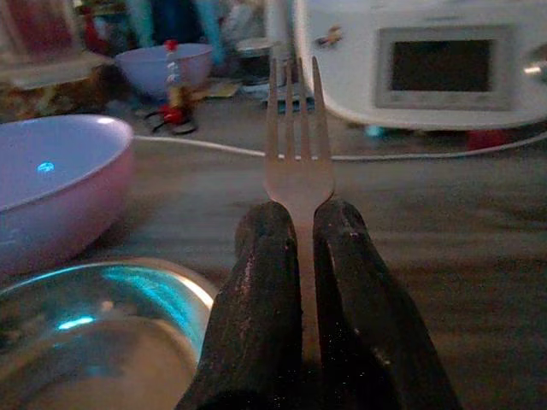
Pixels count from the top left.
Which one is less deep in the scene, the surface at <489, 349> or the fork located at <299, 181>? fork located at <299, 181>
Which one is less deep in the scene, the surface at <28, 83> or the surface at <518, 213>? surface at <518, 213>
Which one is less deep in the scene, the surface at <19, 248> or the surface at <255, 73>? surface at <19, 248>
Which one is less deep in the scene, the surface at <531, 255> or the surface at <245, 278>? surface at <245, 278>
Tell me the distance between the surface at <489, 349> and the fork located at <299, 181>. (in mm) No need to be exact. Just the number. 113
